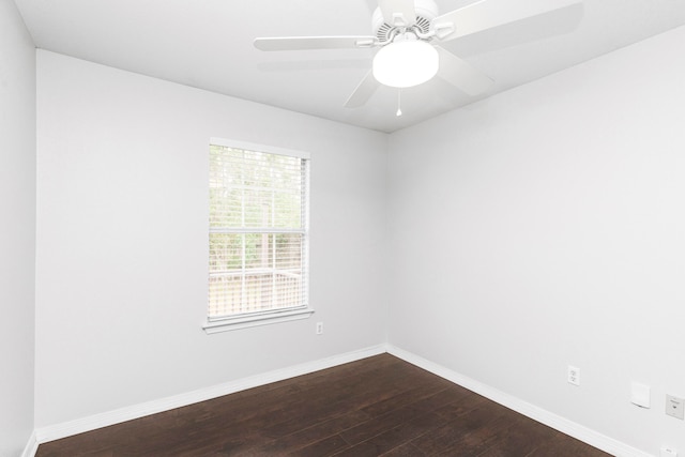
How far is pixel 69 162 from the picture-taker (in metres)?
2.40

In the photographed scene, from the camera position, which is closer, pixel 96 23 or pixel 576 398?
pixel 96 23

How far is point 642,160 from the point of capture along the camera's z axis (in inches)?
85.4

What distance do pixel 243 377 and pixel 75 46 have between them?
2.74 meters

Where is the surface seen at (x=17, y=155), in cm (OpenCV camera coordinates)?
(-174, -39, 190)

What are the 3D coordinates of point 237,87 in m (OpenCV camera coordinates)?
(-0.85, -1.14, 2.87)

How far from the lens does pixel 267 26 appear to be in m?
2.04

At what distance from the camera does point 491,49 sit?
2279mm

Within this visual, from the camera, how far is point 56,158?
2355 millimetres

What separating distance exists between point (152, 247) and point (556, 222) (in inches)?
118

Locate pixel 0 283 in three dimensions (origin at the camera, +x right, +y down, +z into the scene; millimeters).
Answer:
(-1586, 253, 1648)

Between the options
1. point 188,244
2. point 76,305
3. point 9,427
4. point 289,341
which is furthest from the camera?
point 289,341

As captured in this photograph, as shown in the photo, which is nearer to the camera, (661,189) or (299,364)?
(661,189)

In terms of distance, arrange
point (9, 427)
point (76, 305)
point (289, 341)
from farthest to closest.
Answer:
1. point (289, 341)
2. point (76, 305)
3. point (9, 427)

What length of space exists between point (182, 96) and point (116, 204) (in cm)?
99

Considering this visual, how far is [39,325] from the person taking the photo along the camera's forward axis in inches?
90.7

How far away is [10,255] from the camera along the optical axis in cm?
180

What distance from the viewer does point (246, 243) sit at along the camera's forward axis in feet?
10.5

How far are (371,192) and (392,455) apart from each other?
2.55 meters

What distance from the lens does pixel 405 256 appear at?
12.7 feet

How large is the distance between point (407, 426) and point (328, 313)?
1.36 metres

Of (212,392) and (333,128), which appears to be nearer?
(212,392)

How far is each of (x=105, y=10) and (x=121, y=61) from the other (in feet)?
1.99
